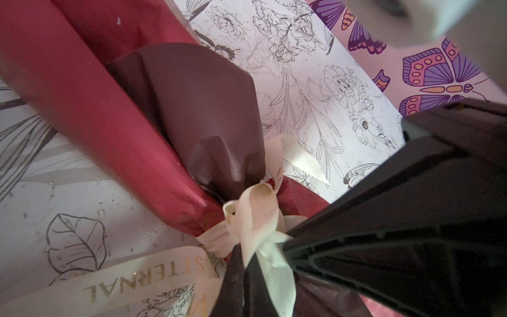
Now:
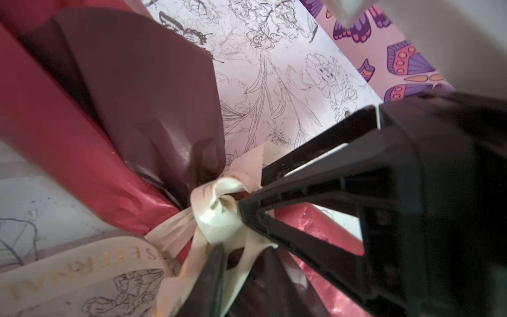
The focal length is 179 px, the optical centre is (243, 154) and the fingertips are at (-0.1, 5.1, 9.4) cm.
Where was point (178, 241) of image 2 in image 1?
[227, 242]
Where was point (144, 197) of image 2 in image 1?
[202, 202]
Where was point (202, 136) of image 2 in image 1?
[250, 149]
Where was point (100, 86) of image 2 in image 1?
[172, 107]
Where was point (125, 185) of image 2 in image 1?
[188, 192]
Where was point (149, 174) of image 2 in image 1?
[206, 182]
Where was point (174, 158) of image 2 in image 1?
[229, 169]
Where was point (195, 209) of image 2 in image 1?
[243, 217]
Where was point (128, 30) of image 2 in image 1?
[196, 61]
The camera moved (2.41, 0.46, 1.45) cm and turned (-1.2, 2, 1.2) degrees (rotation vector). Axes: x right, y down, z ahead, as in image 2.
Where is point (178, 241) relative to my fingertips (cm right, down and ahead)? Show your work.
Same point in image 1: (227, 242)
Lens distortion: small
Without the rotation = (227, 242) rotated by (1.2, -2, -1.2) degrees = (223, 238)
Disparity in x = 223 - 178 = 45 px
Pixels from centre = 223 - 243 = -20 px
Depth = (focal length · move right - pixels from centre · move ahead) / disparity = (179 · 2.41 - (-20) · 1.45) / 45 = (431.39 - (-29)) / 45 = 460.39 / 45 = 10.2 cm
Right of the camera ≈ -3.7 cm
Down from the camera ≈ 4.7 cm
Offset = (right, down, depth) - fingertips = (-3.7, 4.7, 10.2) - (-0.1, 5.1, 9.4) = (-3.6, -0.4, 0.8) cm
Between the fingers? maybe
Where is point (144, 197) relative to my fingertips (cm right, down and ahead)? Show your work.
Same point in image 1: (202, 202)
Lens distortion: small
Without the rotation = (202, 202) rotated by (1.2, -2, -1.2) degrees = (197, 199)
Disparity in x = 197 - 144 = 53 px
Pixels from centre = 197 - 243 = -46 px
Depth = (focal length · move right - pixels from centre · move ahead) / disparity = (179 · 2.41 - (-46) · 1.45) / 53 = (431.39 - (-66.7)) / 53 = 498.09 / 53 = 9.4 cm
Right of the camera ≈ -5.2 cm
Down from the camera ≈ 2.1 cm
Offset = (right, down, depth) - fingertips = (-5.2, 2.1, 9.4) - (-0.1, 5.1, 9.4) = (-5.1, -3.0, 0.0) cm
Between the fingers? no
